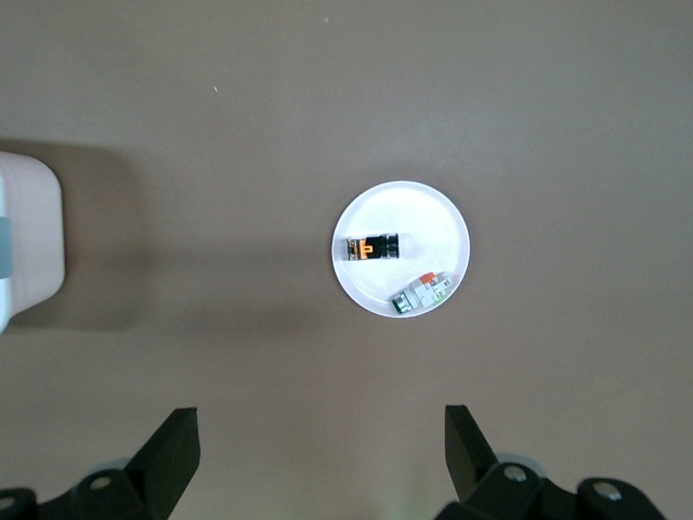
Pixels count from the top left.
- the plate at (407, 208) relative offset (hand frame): Right 9 cm, up 8 cm, forward 41 cm.
